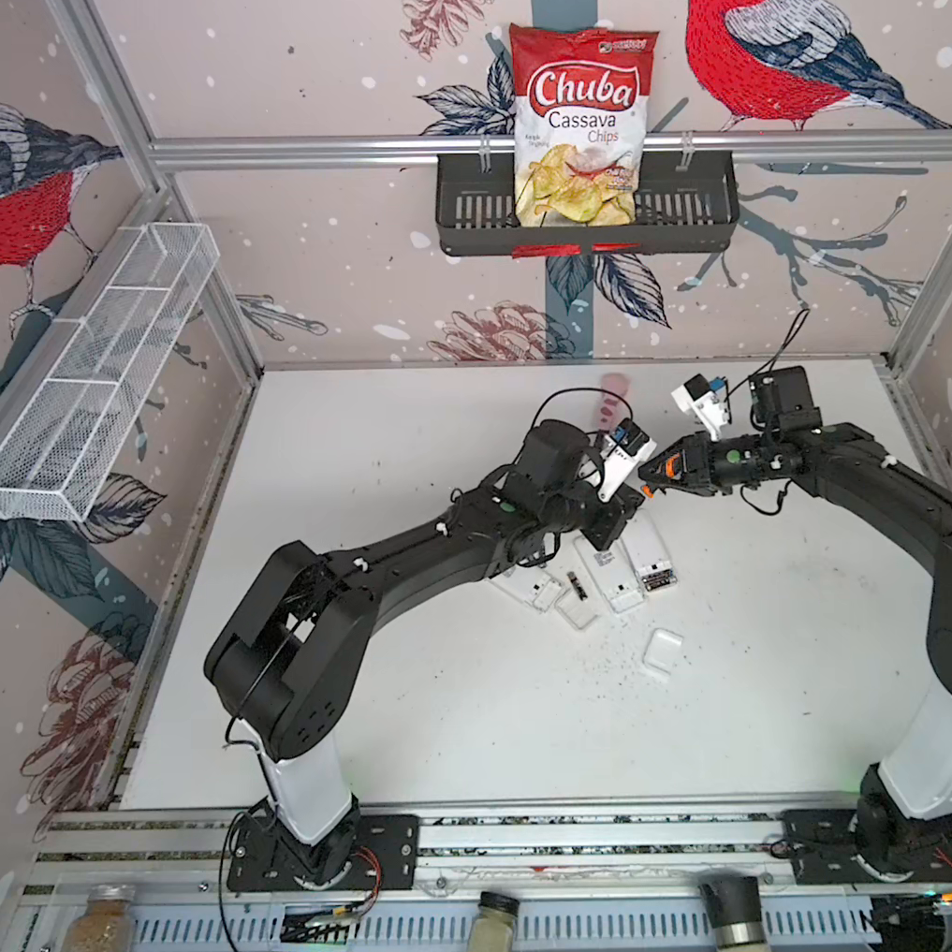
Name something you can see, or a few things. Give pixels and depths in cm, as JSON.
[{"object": "glass jar of grains", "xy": [97, 947], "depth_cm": 65.8}, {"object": "white wire mesh shelf", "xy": [53, 452], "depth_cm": 72.0}, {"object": "Chuba cassava chips bag", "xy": [580, 99], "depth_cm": 84.1}, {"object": "black-capped grain jar", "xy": [727, 896], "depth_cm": 68.1}]
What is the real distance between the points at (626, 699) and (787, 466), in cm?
37.1
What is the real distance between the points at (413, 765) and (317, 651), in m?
0.437
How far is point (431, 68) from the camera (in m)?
0.900
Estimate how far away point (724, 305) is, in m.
1.203
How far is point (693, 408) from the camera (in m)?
0.848
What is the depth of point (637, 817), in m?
0.776
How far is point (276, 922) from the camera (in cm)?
71.1
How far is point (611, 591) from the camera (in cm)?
93.4
